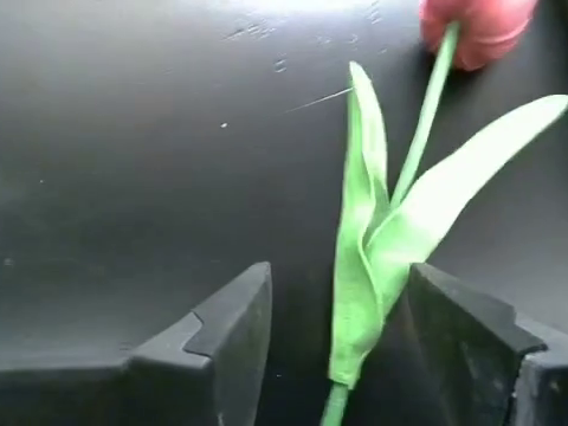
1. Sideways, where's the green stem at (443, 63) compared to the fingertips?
Right by 3.0 centimetres.
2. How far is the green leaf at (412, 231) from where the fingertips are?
2.2 centimetres.
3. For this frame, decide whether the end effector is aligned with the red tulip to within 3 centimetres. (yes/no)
No.
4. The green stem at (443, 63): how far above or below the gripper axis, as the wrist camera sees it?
Up by 5.7 centimetres.
